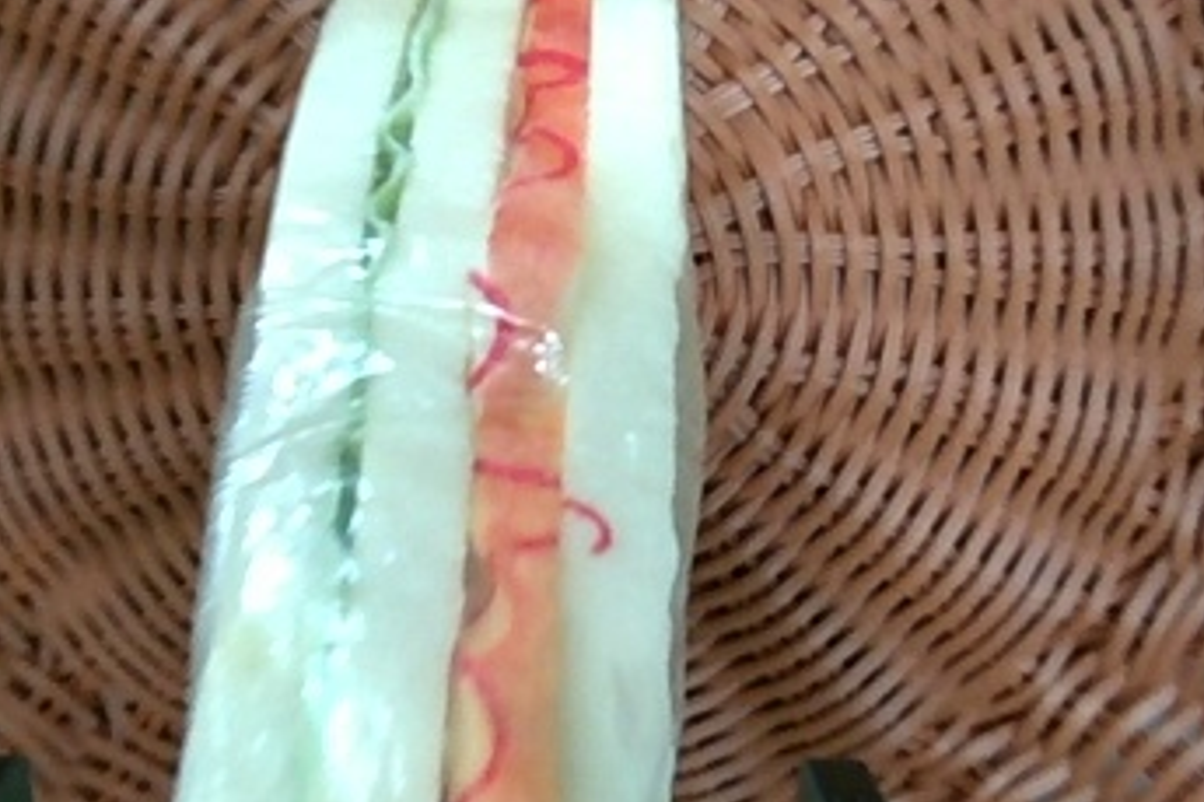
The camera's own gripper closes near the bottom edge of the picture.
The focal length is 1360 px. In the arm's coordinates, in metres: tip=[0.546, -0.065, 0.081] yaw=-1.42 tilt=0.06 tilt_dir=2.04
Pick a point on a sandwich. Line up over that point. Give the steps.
Sandwich: at (453, 649)
Going straight down, the gripper lands at: (427, 785)
Offset right in the picture ≈ 0.006 m
Offset up in the picture ≈ 0.028 m
Picture right, in the arm's axes = (cos(yaw), sin(yaw)) = (cos(-1.42), sin(-1.42)) = (0.150, -0.989)
Picture up, in the arm's axes = (-sin(yaw), cos(yaw)) = (0.989, 0.150)
Move = offset right · picture right + offset up · picture up = 0.006 · (0.150, -0.989) + 0.028 · (0.989, 0.150) = (0.029, -0.002) m
New position = tip + move = (0.546, -0.065) + (0.029, -0.002) = (0.575, -0.067) m
Distance to move = √(0.029² + (-0.002)²) = 0.029 m
Lined up to begin with (within 0.02 m)? 0.029 ≥ 0.02, so no
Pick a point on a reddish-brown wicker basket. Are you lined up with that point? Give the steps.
Reddish-brown wicker basket: at (1079, 194)
Going straight down, the gripper lands at: (427, 785)
Offset right in the picture ≈ 0.094 m
Offset up in the picture ≈ 0.067 m
Picture right, in the arm's axes = (cos(yaw), sin(yaw)) = (cos(-1.42), sin(-1.42)) = (0.150, -0.989)
Picture up, in the arm's axes = (-sin(yaw), cos(yaw)) = (0.989, 0.150)
Move = offset right · picture right + offset up · picture up = 0.094 · (0.150, -0.989) + 0.067 · (0.989, 0.150) = (0.080, -0.083) m
New position = tip + move = (0.546, -0.065) + (0.080, -0.083) = (0.626, -0.148) m
Distance to move = √(0.080² + (-0.083)²) = 0.115 m
Lined up (within 0.02 m)? 0.115 ≥ 0.02, so no
